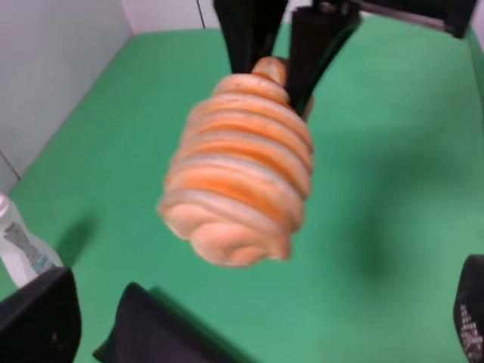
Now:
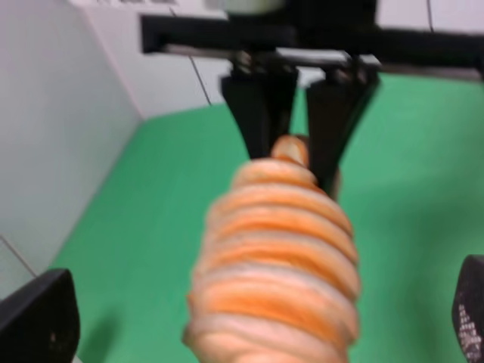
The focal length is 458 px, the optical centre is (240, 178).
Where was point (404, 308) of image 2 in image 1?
[370, 258]
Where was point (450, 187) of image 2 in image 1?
[433, 158]
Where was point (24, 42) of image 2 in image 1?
out of view
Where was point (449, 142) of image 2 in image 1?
[440, 117]
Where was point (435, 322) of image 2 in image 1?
[396, 272]
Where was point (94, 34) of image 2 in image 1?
out of view
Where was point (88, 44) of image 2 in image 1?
out of view
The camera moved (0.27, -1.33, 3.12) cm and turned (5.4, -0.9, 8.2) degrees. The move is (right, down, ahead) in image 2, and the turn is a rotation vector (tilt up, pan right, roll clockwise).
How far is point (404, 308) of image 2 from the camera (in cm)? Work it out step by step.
Match in image 1: (370, 258)
Lens distortion: small
With the camera's turn undone = (370, 258) rotated by (-5.4, 0.9, -8.2) degrees = (394, 283)
Parallax in y = 283 − 308 = -25 px
Pixels from centre = 283 − 178 = 105 px
Depth = (focal length × move down − pixels from centre × move ahead) ÷ parallax = (458 × (-1.33) − 105 × 3.12) ÷ (-25) = (-609.14 − 327.6) ÷ (-25) = -936.74 ÷ (-25) = 37.5 cm
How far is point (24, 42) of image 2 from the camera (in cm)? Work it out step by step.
Match in image 1: out of view, so can't triangulate
Estimated depth ≈ 67.9 cm
